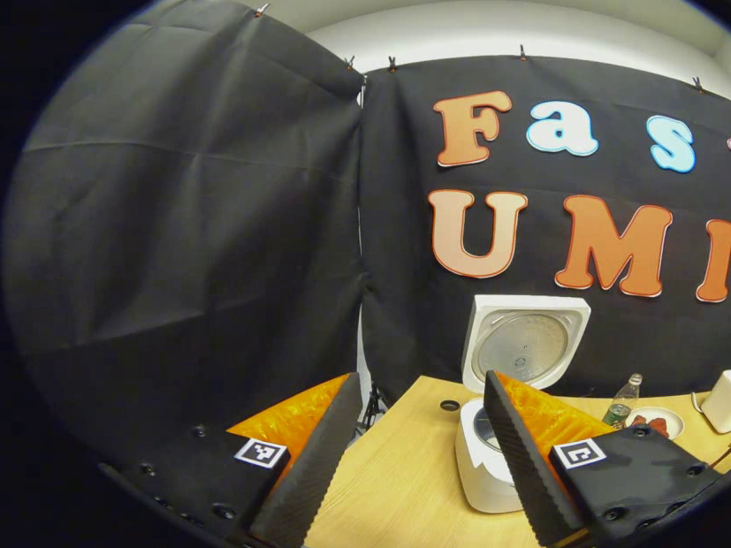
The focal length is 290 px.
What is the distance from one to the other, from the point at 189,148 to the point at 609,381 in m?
1.366

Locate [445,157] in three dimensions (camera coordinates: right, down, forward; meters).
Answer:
(0.265, -0.456, 0.868)

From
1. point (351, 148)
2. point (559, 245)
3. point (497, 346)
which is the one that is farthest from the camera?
point (351, 148)

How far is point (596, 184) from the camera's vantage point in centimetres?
58.3

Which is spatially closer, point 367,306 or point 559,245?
point 559,245

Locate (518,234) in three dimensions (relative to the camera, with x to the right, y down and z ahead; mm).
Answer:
(457, -132, 752)

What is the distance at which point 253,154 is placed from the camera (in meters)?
0.647

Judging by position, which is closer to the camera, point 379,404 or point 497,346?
point 497,346

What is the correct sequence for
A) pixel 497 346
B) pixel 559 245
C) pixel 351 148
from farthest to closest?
pixel 351 148, pixel 559 245, pixel 497 346

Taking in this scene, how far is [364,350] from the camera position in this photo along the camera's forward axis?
1.145 m

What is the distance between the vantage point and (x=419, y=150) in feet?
2.999

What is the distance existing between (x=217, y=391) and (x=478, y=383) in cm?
62.7

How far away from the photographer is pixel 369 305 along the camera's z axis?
1098 millimetres

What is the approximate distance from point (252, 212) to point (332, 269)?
37.6 cm

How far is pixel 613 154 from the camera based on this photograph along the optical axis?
52.5cm

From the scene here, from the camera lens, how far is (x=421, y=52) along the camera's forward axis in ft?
2.807

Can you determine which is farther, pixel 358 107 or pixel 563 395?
pixel 358 107

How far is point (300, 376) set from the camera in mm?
828

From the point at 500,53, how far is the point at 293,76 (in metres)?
0.801

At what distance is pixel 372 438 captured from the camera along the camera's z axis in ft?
1.881

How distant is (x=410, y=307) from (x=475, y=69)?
109.0 cm

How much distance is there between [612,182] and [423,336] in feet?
2.985

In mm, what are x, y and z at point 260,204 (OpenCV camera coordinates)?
(-280, -197, 683)
